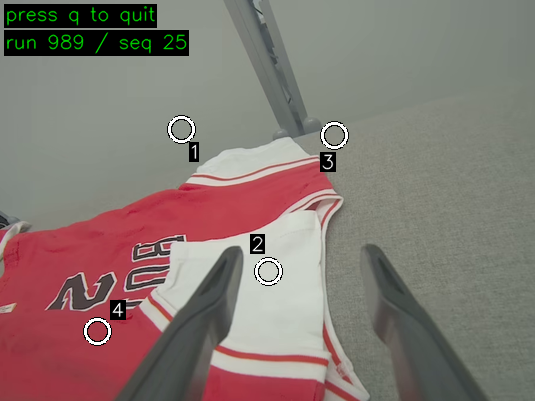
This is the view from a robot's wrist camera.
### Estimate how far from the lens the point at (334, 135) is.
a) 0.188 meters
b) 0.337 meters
b) 0.337 meters

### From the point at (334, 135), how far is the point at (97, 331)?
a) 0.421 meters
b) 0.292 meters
b) 0.292 meters

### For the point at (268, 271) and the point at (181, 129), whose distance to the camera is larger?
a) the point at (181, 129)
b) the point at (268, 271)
a) the point at (181, 129)

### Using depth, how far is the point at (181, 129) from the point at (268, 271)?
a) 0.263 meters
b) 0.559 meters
b) 0.559 meters

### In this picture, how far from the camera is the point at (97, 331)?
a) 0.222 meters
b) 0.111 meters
a) 0.222 meters

